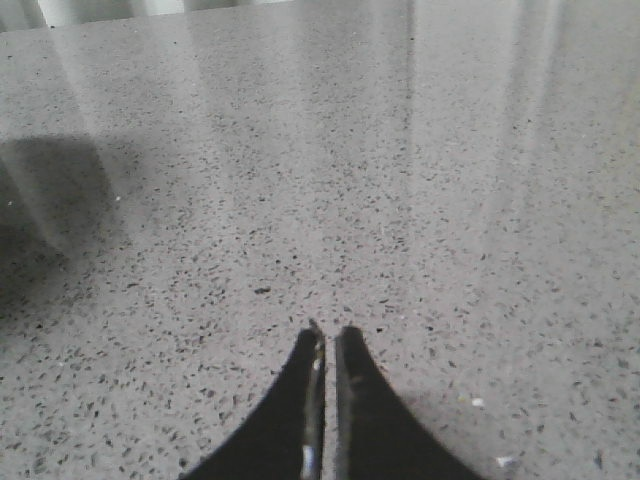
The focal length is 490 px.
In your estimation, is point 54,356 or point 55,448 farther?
point 54,356

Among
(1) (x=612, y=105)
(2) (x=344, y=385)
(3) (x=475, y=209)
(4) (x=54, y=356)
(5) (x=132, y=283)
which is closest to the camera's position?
(2) (x=344, y=385)

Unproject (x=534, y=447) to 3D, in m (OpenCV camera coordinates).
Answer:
(0.057, 0.059, 0.134)

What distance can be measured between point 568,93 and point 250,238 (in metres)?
0.23

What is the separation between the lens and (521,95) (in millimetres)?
320

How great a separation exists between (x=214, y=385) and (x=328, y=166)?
0.14 metres

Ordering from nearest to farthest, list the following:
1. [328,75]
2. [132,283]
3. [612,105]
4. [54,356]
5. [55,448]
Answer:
[55,448]
[54,356]
[132,283]
[612,105]
[328,75]

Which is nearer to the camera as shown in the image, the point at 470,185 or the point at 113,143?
the point at 470,185

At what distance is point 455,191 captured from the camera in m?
0.24

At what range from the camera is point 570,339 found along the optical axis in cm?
16.2

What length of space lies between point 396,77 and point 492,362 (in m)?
0.26

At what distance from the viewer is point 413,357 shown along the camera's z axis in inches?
6.34

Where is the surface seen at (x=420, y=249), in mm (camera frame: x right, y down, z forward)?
(40, 8, 205)

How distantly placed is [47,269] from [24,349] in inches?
1.81

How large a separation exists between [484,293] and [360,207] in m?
0.07

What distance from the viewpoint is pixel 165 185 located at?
26.5cm

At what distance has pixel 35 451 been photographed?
0.14m

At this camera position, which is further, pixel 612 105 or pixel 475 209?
pixel 612 105

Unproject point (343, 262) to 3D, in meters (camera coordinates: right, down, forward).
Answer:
(0.008, 0.014, 0.202)

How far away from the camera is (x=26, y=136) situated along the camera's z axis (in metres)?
0.33

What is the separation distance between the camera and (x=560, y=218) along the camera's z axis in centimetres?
21.4

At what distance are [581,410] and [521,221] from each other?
9.2 cm

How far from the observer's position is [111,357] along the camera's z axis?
172 mm
